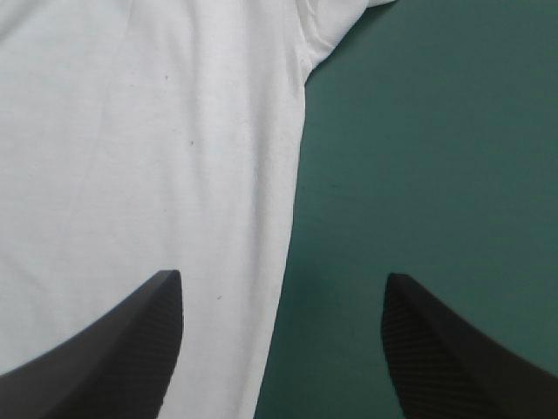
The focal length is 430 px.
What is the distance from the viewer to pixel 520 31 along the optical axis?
1.052ft

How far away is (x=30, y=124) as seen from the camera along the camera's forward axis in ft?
0.988

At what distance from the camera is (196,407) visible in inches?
10.79

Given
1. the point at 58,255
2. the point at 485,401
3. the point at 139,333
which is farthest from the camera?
the point at 58,255

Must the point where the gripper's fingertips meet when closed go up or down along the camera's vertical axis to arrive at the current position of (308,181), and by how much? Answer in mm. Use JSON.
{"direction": "up", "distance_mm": 38}

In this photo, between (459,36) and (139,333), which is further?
(459,36)

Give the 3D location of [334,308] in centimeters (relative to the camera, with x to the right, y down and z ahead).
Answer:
(3.8, 8.0, 29.1)

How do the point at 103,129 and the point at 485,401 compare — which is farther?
the point at 103,129

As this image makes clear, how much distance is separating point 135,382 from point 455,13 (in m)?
0.332

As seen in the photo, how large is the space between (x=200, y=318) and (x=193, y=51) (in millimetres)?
188

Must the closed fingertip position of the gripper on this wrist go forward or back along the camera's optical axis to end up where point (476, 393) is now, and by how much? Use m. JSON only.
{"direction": "back", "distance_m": 0.053}

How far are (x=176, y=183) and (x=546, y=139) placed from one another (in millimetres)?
262

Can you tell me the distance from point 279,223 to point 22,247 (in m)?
0.171

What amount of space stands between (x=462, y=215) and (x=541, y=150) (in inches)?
2.91

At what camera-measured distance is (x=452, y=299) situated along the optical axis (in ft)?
0.954

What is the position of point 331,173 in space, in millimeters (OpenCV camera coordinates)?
(38, -11, 305)

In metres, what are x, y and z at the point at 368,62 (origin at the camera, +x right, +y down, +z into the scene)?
(0.066, -0.093, 0.318)

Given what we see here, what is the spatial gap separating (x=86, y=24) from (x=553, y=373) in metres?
0.402

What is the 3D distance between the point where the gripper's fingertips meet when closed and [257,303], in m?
0.172

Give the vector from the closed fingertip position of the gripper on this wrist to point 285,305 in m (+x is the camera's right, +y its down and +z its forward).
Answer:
(0.004, 0.046, 0.169)

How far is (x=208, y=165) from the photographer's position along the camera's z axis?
0.304 meters

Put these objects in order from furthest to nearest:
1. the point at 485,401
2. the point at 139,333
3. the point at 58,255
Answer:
1. the point at 58,255
2. the point at 139,333
3. the point at 485,401

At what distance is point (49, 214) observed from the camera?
0.292 metres

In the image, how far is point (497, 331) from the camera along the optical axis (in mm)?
287

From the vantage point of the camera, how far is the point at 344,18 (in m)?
0.320

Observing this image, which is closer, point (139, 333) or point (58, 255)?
point (139, 333)

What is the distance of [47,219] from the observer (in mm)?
291
